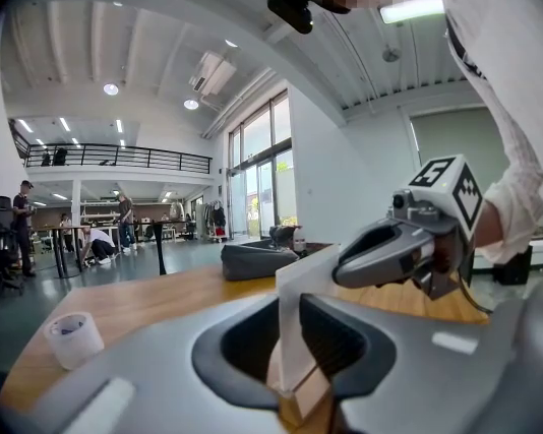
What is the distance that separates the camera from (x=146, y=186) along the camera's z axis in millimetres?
4458

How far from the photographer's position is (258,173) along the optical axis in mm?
4433

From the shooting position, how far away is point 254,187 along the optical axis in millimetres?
4590

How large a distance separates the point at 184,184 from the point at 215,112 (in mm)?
2866

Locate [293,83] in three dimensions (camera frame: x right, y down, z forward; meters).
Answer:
(0.231, -1.609, 1.482)

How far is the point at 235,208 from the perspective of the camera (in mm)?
5007

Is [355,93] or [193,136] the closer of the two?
[355,93]

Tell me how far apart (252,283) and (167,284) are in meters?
0.34

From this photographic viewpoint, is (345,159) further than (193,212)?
No

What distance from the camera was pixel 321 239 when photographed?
2887 mm

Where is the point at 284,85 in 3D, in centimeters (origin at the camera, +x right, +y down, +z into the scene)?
(27.1, -349.4, 331.8)

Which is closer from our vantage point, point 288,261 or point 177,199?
point 288,261

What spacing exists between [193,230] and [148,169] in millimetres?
2666

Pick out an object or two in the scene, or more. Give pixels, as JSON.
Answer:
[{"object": "white card", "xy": [290, 316]}]

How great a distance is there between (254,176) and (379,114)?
3541 millimetres

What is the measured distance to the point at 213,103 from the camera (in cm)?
424.2

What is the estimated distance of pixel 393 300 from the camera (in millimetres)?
296

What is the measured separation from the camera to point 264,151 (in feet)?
13.49
